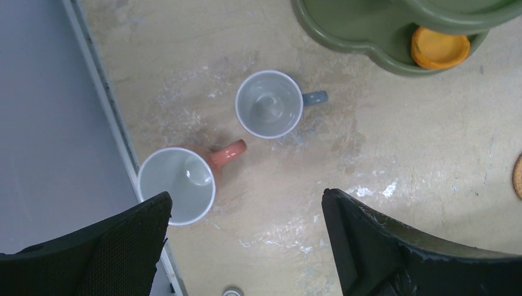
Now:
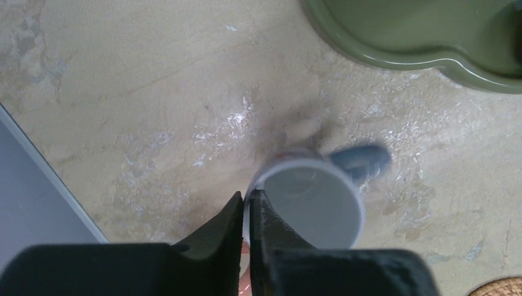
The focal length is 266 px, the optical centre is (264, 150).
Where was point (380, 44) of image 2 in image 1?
[334, 34]
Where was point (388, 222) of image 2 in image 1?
[333, 158]
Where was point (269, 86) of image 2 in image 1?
[267, 51]
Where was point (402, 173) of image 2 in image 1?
[344, 121]
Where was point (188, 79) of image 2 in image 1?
[217, 38]
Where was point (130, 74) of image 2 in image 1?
[182, 30]
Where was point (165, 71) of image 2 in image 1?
[204, 31]
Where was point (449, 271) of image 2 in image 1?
[374, 204]
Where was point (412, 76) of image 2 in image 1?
[352, 58]
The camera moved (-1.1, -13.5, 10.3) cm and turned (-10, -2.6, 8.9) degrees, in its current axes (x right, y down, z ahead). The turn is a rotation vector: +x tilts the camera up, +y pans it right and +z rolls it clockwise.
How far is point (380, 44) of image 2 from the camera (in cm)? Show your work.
In image 1: (334, 34)
Lens distortion: small
Corrected for the turn = (334, 34) rotated by (10, 2.6, -8.9) degrees = (330, -40)
Shift in y = -40 − 44 = -84 px
Pixels from centre = -40 − 150 = -190 px
Depth = (focal length × move down − pixels from centre × move ahead) ÷ shift = (266 × (-13.5) − (-190) × 10.3) ÷ (-84) = (-3591 − (-1957)) ÷ (-84) = -1634 ÷ (-84) = 19.5 cm
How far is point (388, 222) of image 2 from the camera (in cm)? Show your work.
In image 1: (333, 158)
Lens distortion: small
Corrected for the turn = (333, 158) rotated by (10, 2.6, -8.9) degrees = (344, 99)
Shift in y = 99 − 222 = -123 px
Pixels from centre = 99 − 150 = -51 px
Depth = (focal length × move down − pixels from centre × move ahead) ÷ shift = (266 × (-13.5) − (-51) × 10.3) ÷ (-123) = (-3591 − (-525.3)) ÷ (-123) = -3065.7 ÷ (-123) = 24.9 cm
